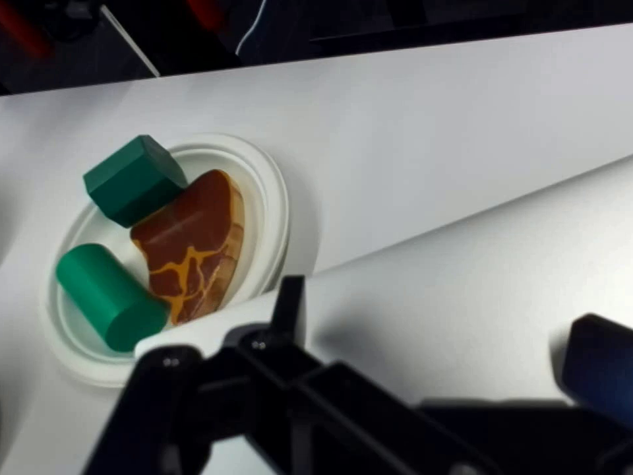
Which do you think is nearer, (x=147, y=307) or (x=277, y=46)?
(x=147, y=307)

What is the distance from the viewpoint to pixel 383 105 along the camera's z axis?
10.76 inches

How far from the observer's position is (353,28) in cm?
142.5

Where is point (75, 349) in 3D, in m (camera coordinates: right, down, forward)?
(-0.119, 0.056, 0.247)

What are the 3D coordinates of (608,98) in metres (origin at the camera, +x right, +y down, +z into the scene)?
(0.139, -0.066, 0.224)

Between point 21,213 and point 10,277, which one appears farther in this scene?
point 21,213

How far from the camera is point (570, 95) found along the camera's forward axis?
0.761 feet

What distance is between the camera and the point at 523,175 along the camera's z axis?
0.220m

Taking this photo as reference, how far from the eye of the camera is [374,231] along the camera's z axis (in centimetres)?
23.4

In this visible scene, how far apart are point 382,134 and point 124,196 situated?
0.465 ft

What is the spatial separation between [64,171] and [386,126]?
23.2 centimetres

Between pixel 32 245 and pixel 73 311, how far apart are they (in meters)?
0.085

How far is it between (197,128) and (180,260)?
109 mm

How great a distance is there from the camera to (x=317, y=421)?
8.9 cm

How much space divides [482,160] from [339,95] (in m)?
0.100

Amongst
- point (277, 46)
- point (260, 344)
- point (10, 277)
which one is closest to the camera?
point (260, 344)

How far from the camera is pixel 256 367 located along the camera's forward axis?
4.23 inches

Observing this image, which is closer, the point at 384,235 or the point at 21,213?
the point at 384,235

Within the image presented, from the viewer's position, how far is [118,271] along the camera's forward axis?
0.249m

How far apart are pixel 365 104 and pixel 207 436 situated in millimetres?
212

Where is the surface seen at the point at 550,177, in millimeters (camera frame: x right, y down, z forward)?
(106, -27, 214)

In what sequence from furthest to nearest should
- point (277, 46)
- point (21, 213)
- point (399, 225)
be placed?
point (277, 46) → point (21, 213) → point (399, 225)

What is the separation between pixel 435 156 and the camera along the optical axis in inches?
9.59
